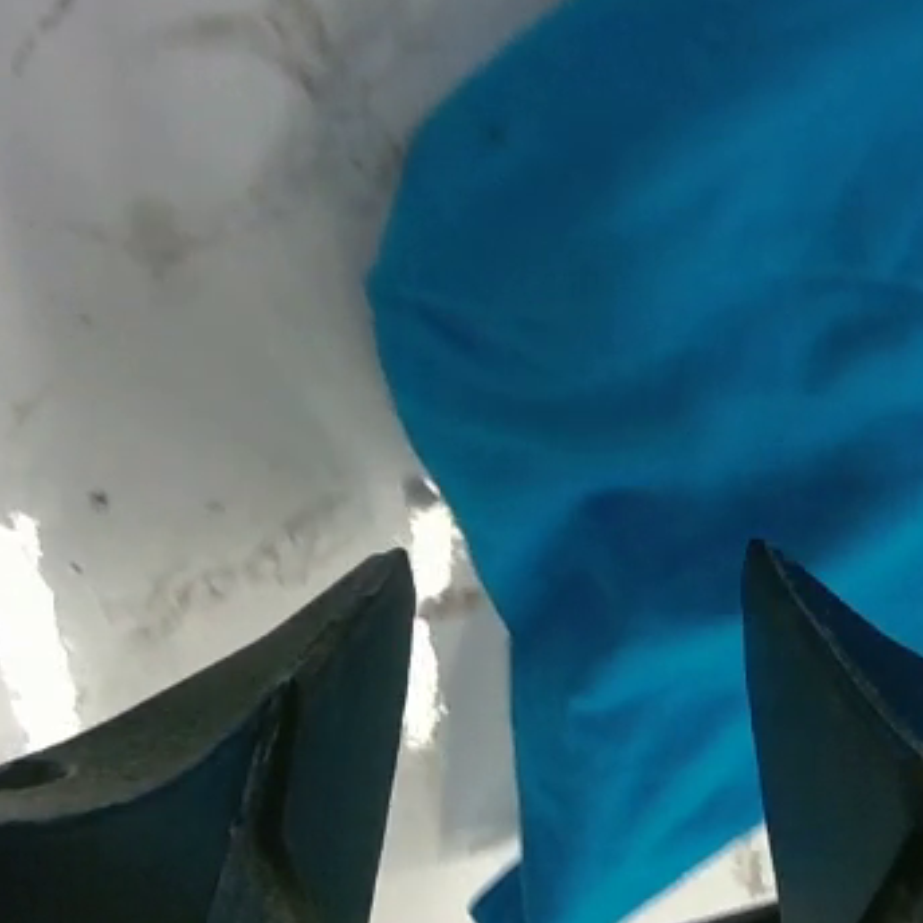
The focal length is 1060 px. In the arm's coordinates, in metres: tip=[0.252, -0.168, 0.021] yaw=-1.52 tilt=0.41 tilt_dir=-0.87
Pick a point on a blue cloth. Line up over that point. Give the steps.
Blue cloth: at (870, 240)
Going straight down, the gripper lands at: (555, 543)
Offset right in the image ≈ 0.045 m
Offset up in the image ≈ 0.042 m
Image right, in the arm's axes = (cos(yaw), sin(yaw)) = (cos(-1.52), sin(-1.52)) = (0.051, -0.999)
Image up, in the arm's axes = (-sin(yaw), cos(yaw)) = (0.999, 0.051)
Move = offset right · image right + offset up · image up = 0.045 · (0.051, -0.999) + 0.042 · (0.999, 0.051) = (0.044, -0.043) m
Target = tip + move = (0.252, -0.168) + (0.044, -0.043) = (0.296, -0.211) m
Length of the move = √(0.044² + (-0.043)²) = 0.062 m
Lined up before moving (within 0.02 m)? 0.062 ≥ 0.02, so no
